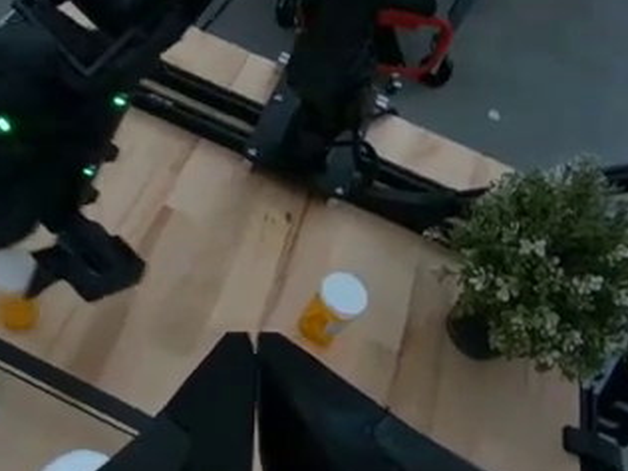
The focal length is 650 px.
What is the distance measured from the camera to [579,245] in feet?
1.804

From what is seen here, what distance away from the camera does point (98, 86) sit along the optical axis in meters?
0.342

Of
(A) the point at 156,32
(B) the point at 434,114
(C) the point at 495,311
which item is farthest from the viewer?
(B) the point at 434,114

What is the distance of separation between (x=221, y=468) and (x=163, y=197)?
0.629 m

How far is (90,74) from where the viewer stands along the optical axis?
0.332 metres

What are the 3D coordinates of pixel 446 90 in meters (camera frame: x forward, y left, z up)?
(2.459, -0.462, 0.524)

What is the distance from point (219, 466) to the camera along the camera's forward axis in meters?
0.062

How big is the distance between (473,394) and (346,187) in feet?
0.842

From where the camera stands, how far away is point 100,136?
1.275 ft

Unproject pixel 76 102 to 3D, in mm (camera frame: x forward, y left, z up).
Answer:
(353, 136, 77)

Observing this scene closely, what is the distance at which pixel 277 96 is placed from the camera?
78.5 centimetres

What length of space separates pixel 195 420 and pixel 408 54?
2.472 metres

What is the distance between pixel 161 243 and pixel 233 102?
0.727 ft

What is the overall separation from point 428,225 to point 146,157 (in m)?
0.327

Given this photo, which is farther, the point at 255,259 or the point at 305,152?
the point at 305,152

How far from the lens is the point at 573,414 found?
2.283 feet

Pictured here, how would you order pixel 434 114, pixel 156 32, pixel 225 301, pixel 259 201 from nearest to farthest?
1. pixel 156 32
2. pixel 225 301
3. pixel 259 201
4. pixel 434 114

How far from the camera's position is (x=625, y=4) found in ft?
11.176

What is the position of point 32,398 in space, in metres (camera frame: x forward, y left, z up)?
(0.353, 0.164, -0.096)

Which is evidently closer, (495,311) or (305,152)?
(495,311)

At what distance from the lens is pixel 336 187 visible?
2.437 ft

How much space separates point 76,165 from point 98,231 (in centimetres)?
5.8
